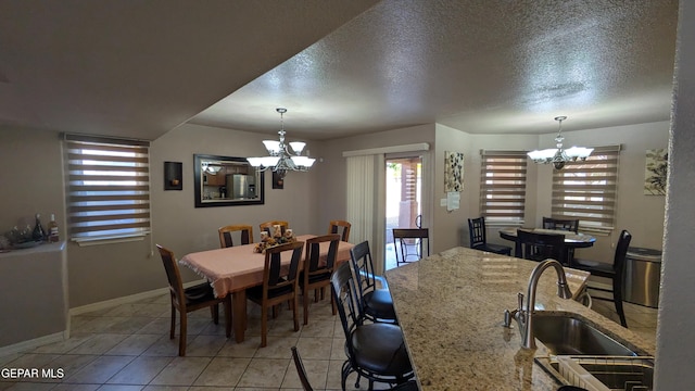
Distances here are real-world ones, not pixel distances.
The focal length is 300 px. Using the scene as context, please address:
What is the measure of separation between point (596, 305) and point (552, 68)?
320 cm

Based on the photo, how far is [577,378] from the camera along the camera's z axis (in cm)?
96

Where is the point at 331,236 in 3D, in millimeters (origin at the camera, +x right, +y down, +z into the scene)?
(-165, 426, 3150)

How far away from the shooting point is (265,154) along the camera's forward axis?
478cm

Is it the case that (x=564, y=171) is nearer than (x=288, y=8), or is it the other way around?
(x=288, y=8)

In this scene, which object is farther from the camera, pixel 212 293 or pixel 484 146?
pixel 484 146

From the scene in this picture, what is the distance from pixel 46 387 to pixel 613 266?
532 cm

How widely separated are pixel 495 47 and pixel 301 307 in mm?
3171

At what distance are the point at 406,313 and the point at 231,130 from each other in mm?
3849

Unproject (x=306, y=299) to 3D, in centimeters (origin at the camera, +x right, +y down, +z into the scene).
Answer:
(-42, 107, 311)

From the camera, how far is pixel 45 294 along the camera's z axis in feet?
8.88

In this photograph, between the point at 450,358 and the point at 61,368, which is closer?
the point at 450,358

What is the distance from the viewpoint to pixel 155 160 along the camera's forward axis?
3.81m

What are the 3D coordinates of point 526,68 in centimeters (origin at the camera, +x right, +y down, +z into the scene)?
(121, -86, 204)

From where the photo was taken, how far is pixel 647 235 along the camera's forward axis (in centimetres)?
391

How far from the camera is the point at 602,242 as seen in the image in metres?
4.20

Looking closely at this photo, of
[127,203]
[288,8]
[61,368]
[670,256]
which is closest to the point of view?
[670,256]

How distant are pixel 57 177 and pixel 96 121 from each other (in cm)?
105

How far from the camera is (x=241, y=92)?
8.50 ft

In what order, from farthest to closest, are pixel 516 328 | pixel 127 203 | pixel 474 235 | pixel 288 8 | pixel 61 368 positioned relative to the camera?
pixel 474 235 > pixel 127 203 > pixel 61 368 > pixel 516 328 > pixel 288 8

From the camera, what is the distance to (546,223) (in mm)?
4520

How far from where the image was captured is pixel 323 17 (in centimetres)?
112

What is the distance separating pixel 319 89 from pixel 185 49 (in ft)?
4.09
